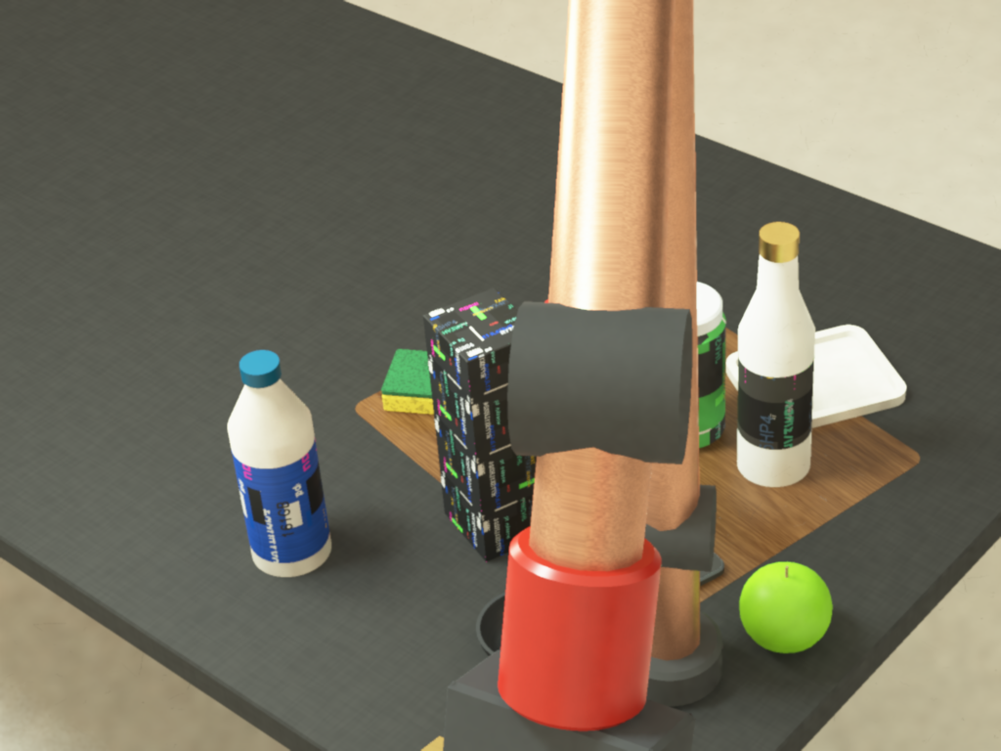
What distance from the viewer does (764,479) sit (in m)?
1.688

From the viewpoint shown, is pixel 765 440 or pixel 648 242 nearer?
pixel 648 242

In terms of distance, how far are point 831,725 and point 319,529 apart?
1007mm

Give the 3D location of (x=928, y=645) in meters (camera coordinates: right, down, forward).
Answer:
(0.522, 0.330, 2.526)

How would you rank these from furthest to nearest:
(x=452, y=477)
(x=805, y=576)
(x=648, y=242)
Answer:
(x=452, y=477) > (x=805, y=576) > (x=648, y=242)

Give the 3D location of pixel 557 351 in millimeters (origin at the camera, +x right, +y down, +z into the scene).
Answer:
(22, -9, 780)

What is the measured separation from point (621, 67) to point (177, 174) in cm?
132.5

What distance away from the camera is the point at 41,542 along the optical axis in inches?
66.76

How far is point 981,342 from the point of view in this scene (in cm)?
182.0

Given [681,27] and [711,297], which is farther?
[711,297]

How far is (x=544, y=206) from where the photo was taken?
6.661 ft

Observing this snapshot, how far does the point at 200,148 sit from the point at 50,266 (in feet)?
0.773

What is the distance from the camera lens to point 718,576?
1611mm

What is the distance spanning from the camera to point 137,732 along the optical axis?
249.8cm

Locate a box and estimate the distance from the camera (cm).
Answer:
(478, 421), 155.4 cm

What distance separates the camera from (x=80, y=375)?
73.47 inches

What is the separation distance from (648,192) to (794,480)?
0.896 metres

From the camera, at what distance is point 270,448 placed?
1.561 m
